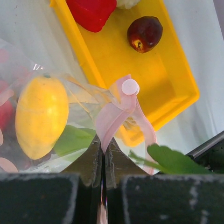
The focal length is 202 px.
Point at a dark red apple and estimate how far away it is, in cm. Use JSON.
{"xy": [144, 32], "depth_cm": 42.4}
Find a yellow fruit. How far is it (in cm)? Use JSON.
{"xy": [41, 114], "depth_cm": 24.7}
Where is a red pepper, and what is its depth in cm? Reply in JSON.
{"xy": [92, 11], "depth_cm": 37.4}
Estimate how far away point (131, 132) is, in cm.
39.8
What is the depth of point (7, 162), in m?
0.299
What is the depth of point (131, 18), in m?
0.484
